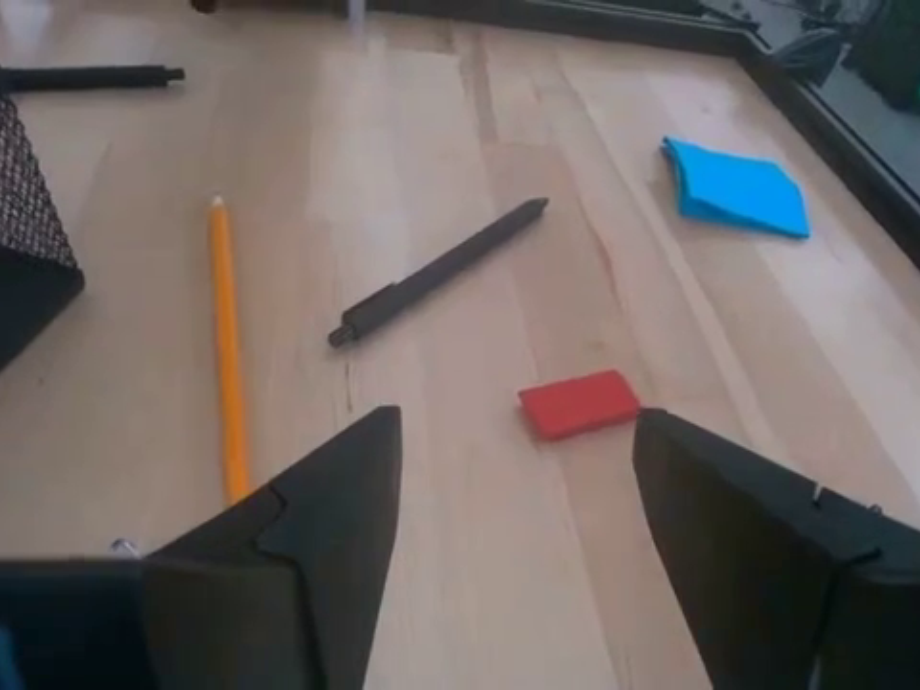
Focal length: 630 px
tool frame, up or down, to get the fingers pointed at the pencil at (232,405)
Down.
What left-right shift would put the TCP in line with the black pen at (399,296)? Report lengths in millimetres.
32 millimetres left.
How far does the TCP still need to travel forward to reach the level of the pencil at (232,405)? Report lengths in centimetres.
Approx. 9 centimetres.
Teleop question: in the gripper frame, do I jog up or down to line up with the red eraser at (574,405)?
Down.
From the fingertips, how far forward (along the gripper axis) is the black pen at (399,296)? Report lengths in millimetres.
Approx. 148 millimetres.
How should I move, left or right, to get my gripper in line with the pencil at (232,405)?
Left.
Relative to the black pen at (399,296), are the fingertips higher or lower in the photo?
Lower.
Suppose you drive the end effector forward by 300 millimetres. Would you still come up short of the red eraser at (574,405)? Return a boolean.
False
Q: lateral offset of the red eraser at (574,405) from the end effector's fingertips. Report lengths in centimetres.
3 centimetres right.
